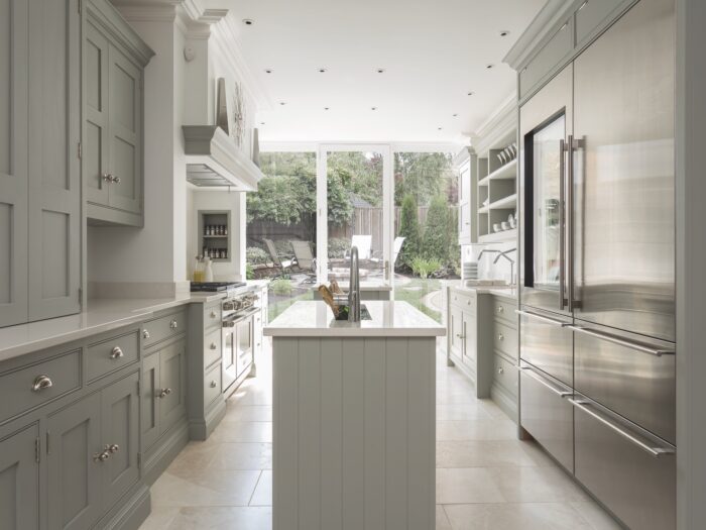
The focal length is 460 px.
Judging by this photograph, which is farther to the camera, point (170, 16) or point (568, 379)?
point (170, 16)

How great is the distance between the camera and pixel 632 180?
1.85 m

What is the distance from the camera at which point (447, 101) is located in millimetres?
4801

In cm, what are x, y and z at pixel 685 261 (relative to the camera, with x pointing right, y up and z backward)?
(113, 1, -157)

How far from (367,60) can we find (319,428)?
3.10 metres

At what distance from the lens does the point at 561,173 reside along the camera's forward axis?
2.44 metres

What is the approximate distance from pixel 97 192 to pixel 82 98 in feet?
1.67

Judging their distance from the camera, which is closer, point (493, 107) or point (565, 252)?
point (565, 252)

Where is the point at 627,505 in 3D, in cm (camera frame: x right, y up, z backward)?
(114, -100, -190)

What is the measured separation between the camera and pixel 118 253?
3.05m

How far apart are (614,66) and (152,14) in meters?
2.77

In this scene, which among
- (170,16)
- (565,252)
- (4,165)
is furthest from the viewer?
(170,16)

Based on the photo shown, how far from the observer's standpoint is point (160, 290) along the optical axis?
302cm

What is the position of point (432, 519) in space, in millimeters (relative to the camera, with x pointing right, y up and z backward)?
(313, -1005, -1813)

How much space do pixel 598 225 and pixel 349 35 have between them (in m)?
2.34

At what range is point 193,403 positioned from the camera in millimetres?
3064

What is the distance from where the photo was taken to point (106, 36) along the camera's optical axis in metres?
2.50

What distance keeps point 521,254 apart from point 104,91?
8.76 ft

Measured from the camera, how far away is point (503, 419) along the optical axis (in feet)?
11.6

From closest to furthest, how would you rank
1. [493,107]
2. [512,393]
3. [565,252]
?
1. [565,252]
2. [512,393]
3. [493,107]

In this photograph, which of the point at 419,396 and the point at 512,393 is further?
the point at 512,393

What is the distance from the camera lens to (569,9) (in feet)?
7.89

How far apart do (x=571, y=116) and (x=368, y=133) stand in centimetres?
382
